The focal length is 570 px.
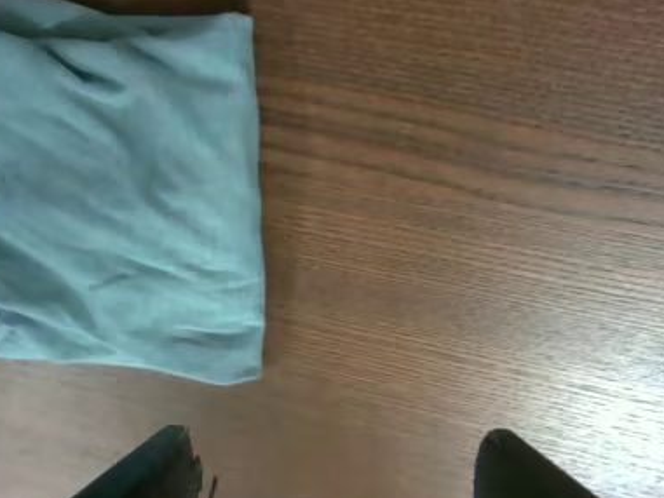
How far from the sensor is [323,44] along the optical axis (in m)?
0.207

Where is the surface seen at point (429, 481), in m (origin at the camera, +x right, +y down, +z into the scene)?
(0.047, 0.111, 0.269)

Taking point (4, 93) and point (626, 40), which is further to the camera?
point (4, 93)

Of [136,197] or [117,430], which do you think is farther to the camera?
[117,430]

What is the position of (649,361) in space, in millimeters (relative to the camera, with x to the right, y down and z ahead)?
(126, 45, 223)

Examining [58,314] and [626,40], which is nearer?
[626,40]

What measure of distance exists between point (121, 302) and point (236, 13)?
131mm

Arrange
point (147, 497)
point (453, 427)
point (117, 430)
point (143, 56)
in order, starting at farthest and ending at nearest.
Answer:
point (117, 430) → point (453, 427) → point (143, 56) → point (147, 497)

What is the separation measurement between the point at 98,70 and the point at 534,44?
0.160m

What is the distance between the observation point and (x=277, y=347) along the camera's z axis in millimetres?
260

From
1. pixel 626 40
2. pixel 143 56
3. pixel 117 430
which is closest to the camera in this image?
pixel 626 40

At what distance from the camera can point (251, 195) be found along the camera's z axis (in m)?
0.225

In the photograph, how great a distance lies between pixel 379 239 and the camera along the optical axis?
230 mm

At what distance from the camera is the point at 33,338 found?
0.859 feet

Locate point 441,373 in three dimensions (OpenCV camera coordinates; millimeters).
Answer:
(48, 54, 246)

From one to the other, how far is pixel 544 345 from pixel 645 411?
5.1cm

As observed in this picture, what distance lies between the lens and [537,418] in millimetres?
244

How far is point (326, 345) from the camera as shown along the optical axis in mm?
254

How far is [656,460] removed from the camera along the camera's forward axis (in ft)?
0.782

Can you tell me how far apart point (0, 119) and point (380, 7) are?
0.159 meters

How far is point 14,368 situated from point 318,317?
0.577 ft

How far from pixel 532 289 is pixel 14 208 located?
0.721ft

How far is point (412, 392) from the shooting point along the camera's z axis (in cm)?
25.3
